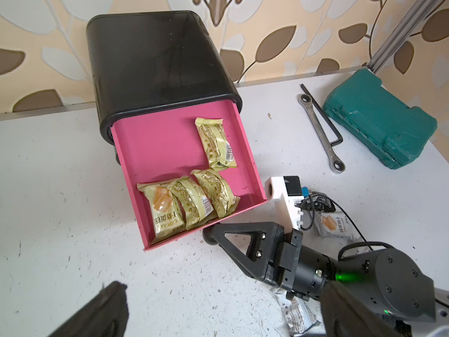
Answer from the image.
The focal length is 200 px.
Question: Which way is the pulled-out pink drawer near <175, 146> from the fingertips, left or right, and how far?
A. left: 3.0 inches
B. right: 3.0 inches
Answer: A

Question: How far must the end effector move forward until its tips are level with the frontmost yellow-green packet near <163, 212>?
A. 24.9 inches
B. 15.6 inches
C. 9.8 inches
D. 6.1 inches
Answer: D

Question: Is the white packet near <334, 227> left or right of the gripper, and by how much?
A. right: 8.3 inches
B. left: 8.3 inches
Answer: A

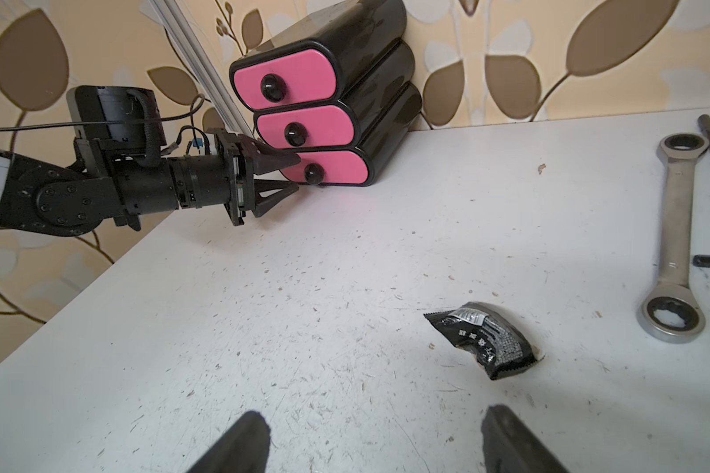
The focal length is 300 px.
Question: Which way is the ratchet wrench near <673, 230> from the fingertips, left or right, and how far?
A. left: 10.0 inches
B. right: 10.0 inches
Answer: B

Question: How far must the end effector move forward until its tips are level with the ratchet wrench near <673, 230>?
A. 6.8 inches
B. 14.1 inches
Answer: A

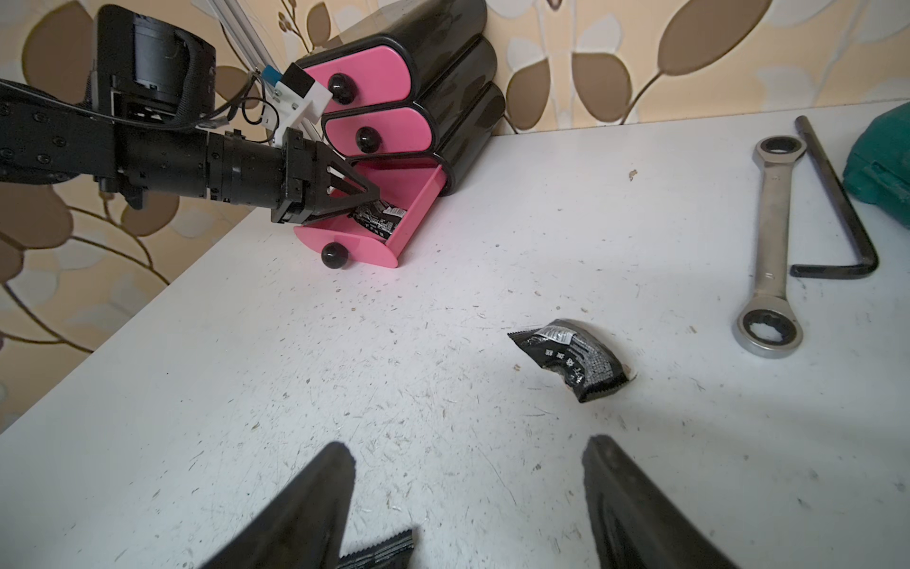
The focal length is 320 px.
Question: Which way is the ratchet wrench near <772, 237> from the fingertips, left or right, and how far?
A. left: 9.6 inches
B. right: 9.6 inches
Answer: B

Question: How far must the end effector move forward until its tips are level with the black cookie packet near <380, 216>?
A. 13.2 inches
B. 39.5 inches
C. 22.8 inches
Answer: A

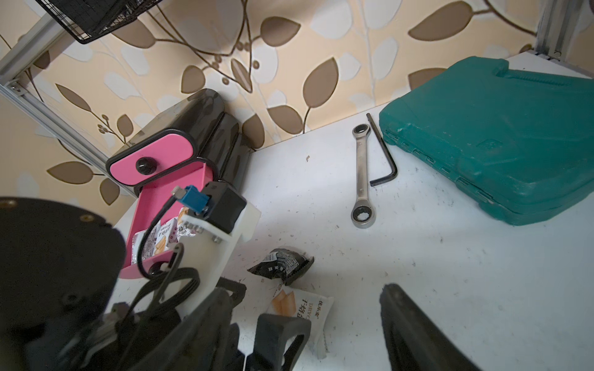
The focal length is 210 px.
Question: How far must the end effector move forward until its tips are level with the white cookie near <305, 308>?
A. 1.3 inches
B. 2.3 inches
C. 0.8 inches
D. 3.9 inches
Answer: D

